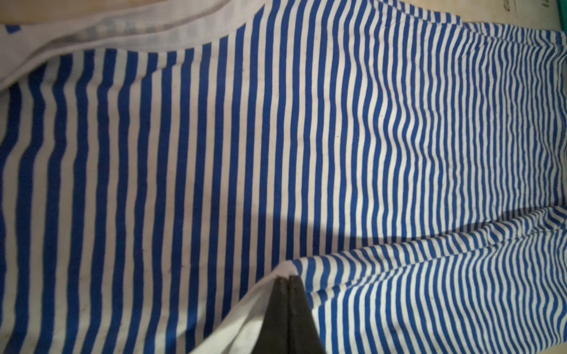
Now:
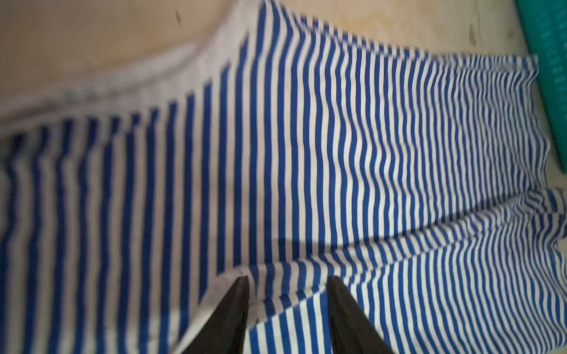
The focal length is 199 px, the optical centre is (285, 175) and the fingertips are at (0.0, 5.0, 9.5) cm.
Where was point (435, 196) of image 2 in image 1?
[454, 165]
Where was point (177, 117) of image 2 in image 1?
[210, 60]
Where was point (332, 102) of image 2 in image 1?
[360, 60]
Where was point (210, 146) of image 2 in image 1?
[241, 93]
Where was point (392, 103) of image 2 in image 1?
[419, 68]
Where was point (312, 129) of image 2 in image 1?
[339, 85]
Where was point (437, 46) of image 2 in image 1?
[469, 12]
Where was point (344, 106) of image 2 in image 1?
[371, 66]
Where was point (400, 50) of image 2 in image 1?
[431, 14]
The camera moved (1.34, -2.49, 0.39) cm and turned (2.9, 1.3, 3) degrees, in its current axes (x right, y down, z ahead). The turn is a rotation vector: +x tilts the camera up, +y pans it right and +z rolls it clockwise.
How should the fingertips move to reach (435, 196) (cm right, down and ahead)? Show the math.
Match in image 1: (454, 165)
Lens distortion: small
Corrected for the turn = (454, 165) rotated by (-2.9, -1.3, -3) degrees = (446, 167)
Shift in y = 167 - 196 = -29 px
Pixels from centre = 167 - 175 = -8 px
Depth = (focal length * move down - pixels from centre * move ahead) / shift = (199 * (-2.49) - (-8) * 0.39) / (-29) = (-495.51 - (-3.12)) / (-29) = -492.39 / (-29) = 17.0 cm
Right of the camera = (x - centre x) * depth / focal length = (435 - 285) * 17.0 / 199 = 12.8 cm
Down from the camera = (y - centre y) * depth / focal length = (196 - 175) * 17.0 / 199 = 1.8 cm
From the fingertips = (right, down, depth) - fingertips = (12.8, 1.8, 17.0) - (0.0, 5.0, 9.5) = (12.8, -3.2, 7.5) cm
Is that point where the fingertips would close? no
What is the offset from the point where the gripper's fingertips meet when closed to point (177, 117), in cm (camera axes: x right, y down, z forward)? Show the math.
Match in image 1: (210, 60)
Lens distortion: small
Corrected for the turn = (210, 60) rotated by (-2.9, -1.3, -3) degrees = (201, 76)
Shift in y = 76 - 117 = -41 px
Pixels from centre = 76 - 175 = -99 px
Depth = (focal length * move down - pixels from centre * move ahead) / shift = (199 * (-2.49) - (-99) * 0.39) / (-41) = (-495.51 - (-38.61)) / (-41) = -456.9 / (-41) = 11.1 cm
Right of the camera: about -6.1 cm
Down from the camera: about -3.0 cm
From the fingertips = (right, down, depth) - fingertips = (-6.1, -3.0, 11.1) - (0.0, 5.0, 9.5) = (-6.1, -8.0, 1.6) cm
Is that point where the fingertips would close? no
